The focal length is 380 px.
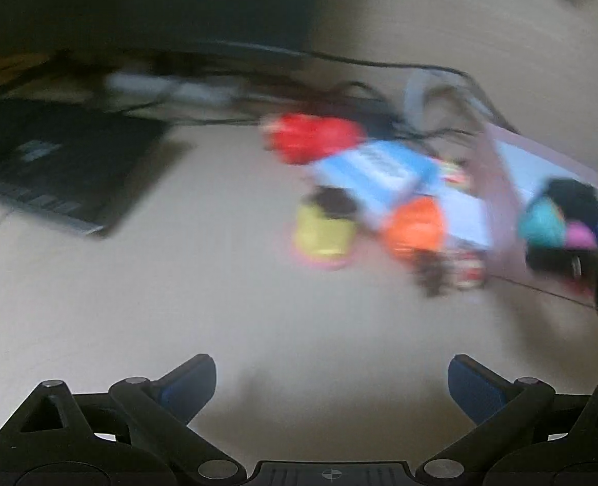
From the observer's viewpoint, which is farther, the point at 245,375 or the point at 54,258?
the point at 54,258

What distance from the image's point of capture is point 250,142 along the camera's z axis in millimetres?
380

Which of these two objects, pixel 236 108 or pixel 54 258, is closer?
pixel 54 258

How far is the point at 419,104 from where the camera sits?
1.496 ft

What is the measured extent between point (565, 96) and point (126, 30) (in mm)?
529

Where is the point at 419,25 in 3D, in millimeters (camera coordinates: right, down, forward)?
(138, -264, 392)

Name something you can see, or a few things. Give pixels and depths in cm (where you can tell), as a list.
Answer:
- pink-edged white box [509, 173]
- red toy [312, 137]: 34.0 cm
- black keyboard [32, 163]: 25.5 cm
- orange toy [414, 227]: 28.3 cm
- blue-and-white packet [376, 170]: 29.8 cm

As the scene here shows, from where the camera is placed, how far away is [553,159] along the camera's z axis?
0.39 meters

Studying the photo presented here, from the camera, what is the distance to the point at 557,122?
418 millimetres

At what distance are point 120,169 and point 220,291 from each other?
0.13 metres

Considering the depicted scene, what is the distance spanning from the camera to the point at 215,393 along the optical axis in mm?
186

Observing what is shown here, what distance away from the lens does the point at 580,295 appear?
27.9 centimetres

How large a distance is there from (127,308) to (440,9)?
444 mm

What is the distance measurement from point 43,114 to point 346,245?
0.31m

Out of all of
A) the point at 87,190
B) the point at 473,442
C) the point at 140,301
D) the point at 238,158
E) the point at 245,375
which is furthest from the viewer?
the point at 238,158

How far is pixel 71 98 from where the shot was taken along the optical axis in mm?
396

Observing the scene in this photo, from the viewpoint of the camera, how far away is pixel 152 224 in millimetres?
271

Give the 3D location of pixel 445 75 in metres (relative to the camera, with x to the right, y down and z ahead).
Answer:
(0.171, -0.203, 0.404)
